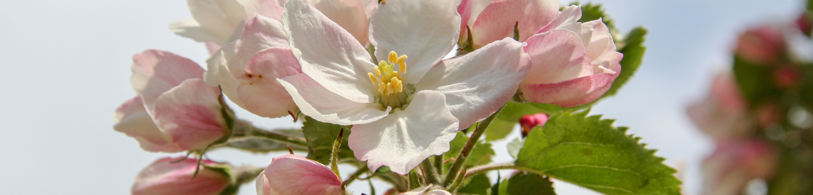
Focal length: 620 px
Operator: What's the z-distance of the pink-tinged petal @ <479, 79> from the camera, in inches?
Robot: Roughly 3.9 inches
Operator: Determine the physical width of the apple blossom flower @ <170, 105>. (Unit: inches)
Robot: Roughly 0.8 inches
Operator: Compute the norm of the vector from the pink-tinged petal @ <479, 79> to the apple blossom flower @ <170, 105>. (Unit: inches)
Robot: Roughly 2.3 inches
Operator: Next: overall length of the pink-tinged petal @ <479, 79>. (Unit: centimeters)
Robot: Roughly 1.8 centimeters
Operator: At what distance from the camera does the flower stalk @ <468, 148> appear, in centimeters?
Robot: Roughly 11.7 centimeters
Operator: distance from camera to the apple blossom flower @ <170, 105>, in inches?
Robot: Roughly 4.6 inches
